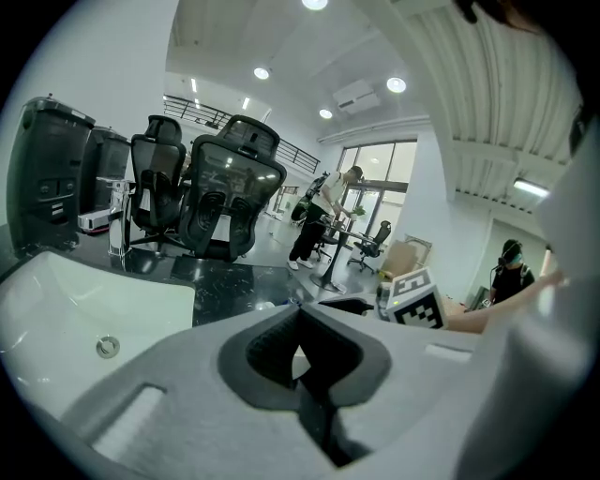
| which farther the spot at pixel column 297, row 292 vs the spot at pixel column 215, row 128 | The spot at pixel column 215, row 128 |
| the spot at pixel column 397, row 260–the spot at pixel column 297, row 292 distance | 3.82 meters |
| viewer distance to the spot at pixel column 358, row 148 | 5.03 meters |
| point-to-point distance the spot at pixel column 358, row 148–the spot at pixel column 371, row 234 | 3.64 meters |
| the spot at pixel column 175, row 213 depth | 0.86 meters |
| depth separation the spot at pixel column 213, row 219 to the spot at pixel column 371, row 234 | 3.68 meters |
